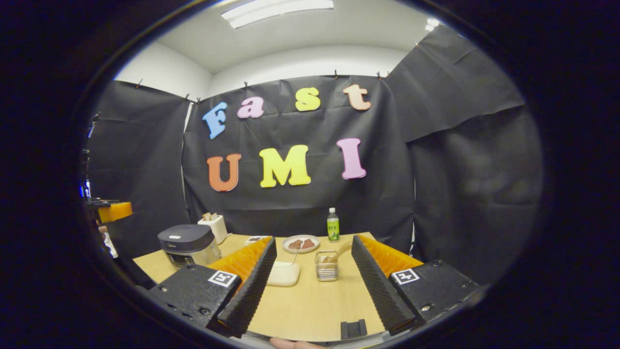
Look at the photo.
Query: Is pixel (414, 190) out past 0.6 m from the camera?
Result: Yes.
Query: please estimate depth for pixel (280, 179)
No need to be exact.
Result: 1.02 m.
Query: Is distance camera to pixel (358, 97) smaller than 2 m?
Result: Yes.
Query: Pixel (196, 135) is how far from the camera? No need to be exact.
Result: 1.02 m.
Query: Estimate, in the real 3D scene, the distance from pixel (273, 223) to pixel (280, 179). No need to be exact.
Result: 0.35 m.
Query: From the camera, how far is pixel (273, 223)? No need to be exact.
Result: 1.00 m.
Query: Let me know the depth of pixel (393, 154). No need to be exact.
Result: 0.95 m.
